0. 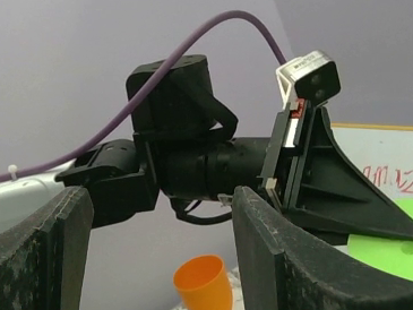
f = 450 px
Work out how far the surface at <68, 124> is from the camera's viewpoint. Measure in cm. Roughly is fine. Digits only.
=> 79
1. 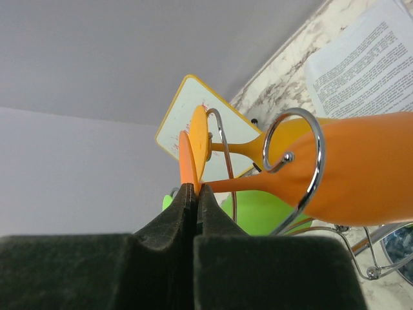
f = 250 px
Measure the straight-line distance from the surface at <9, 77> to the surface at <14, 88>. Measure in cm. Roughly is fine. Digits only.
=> 5
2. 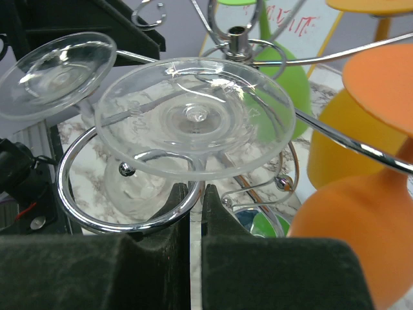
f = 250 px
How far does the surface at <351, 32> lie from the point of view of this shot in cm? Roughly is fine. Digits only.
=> 59
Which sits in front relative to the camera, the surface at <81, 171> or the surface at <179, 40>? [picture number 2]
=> surface at <81, 171>
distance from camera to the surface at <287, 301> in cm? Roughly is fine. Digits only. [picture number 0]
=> 8
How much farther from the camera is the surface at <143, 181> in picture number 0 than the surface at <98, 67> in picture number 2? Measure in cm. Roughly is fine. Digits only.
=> 23
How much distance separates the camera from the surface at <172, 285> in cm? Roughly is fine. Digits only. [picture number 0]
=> 94
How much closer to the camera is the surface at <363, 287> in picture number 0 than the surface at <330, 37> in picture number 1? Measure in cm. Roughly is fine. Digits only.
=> 46
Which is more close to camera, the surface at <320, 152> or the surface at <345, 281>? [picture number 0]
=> surface at <345, 281>
